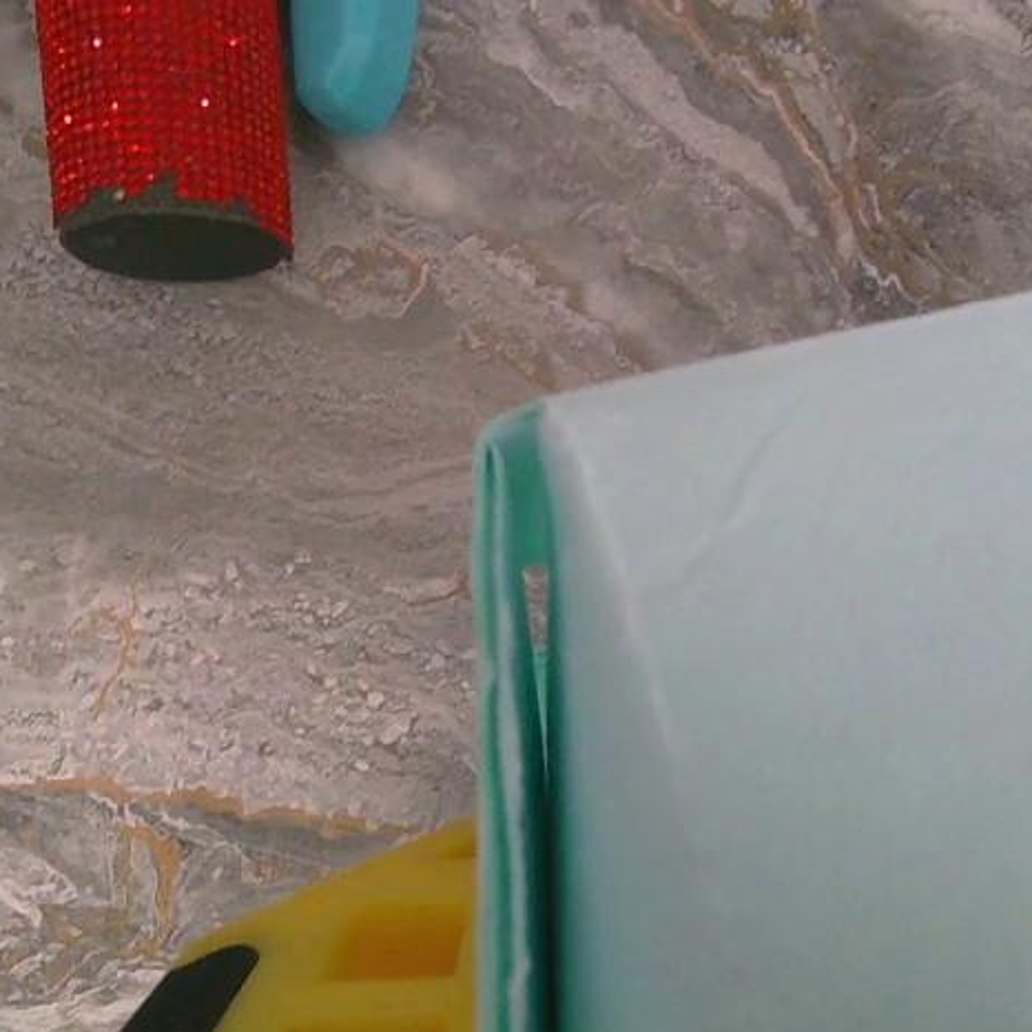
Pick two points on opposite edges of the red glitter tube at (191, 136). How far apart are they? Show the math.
True size ≈ 3.8 cm
Opposite edges: (46, 143), (287, 133)
Size in the image = √((287 - 46)² + (143 - 133)²) = 241 px
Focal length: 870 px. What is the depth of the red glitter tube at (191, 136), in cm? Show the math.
Distance = focal length × true size / size in the image = 870 × 3.8 / 241 = 13.7 cm
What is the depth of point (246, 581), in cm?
17.2
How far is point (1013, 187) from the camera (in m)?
0.23
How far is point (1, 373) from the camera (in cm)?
16.2
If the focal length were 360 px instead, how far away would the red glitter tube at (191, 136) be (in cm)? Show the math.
Distance = focal length × true size / size in the image = 360 × 3.8 / 241 = 5.7 cm
